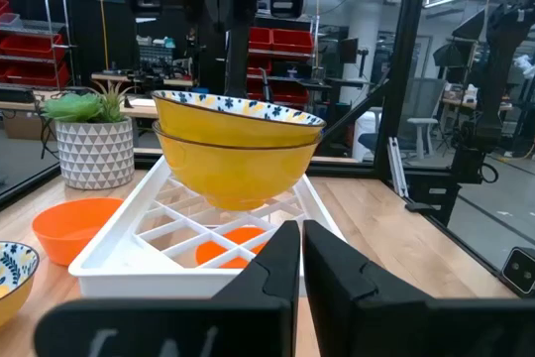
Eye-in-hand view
the orange bowl at x=68, y=223 side relative to gripper (left/right) ... left
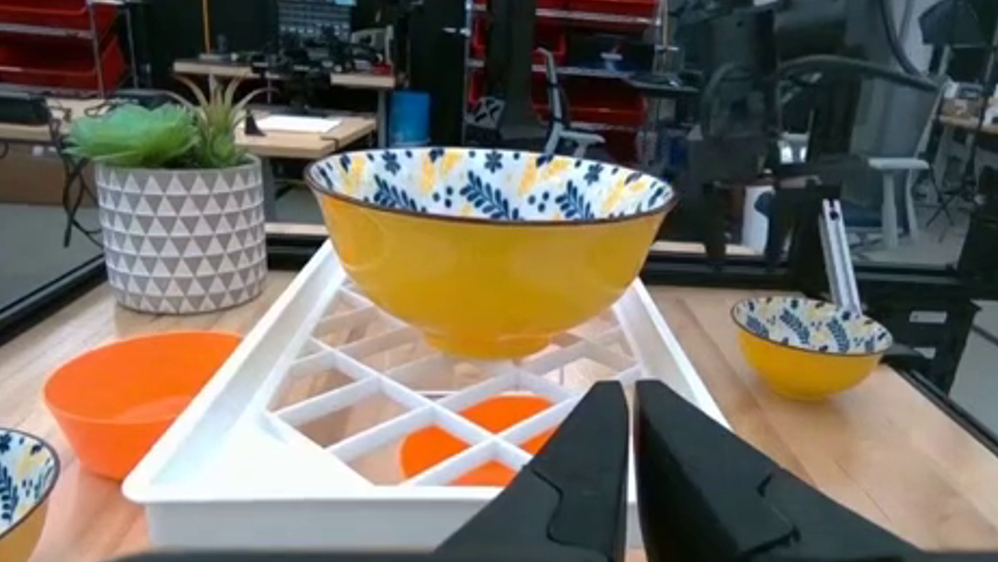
the orange bowl at x=124, y=387 side relative to gripper (left/right) ... left
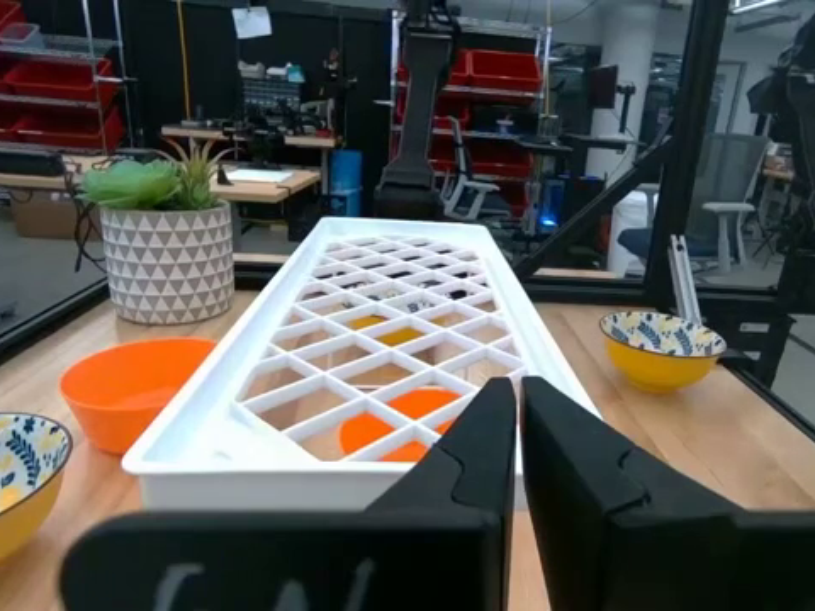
the orange bowl at x=123, y=382 side relative to gripper (left/right) ... left
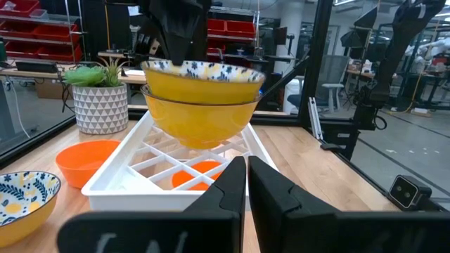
the orange bowl at x=81, y=158 side relative to gripper (left/right) ... left
